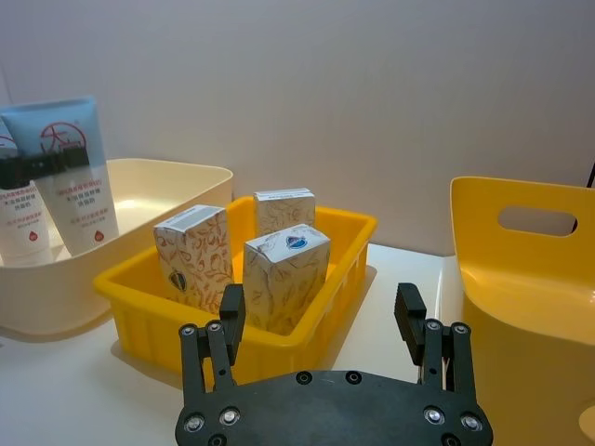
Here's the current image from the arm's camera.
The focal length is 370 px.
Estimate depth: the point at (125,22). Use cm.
55.9 centimetres
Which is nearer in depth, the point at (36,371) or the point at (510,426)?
the point at (510,426)
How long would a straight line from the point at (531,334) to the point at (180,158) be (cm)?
56.2 centimetres
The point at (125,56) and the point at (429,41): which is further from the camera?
the point at (125,56)
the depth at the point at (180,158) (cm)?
61.2 centimetres
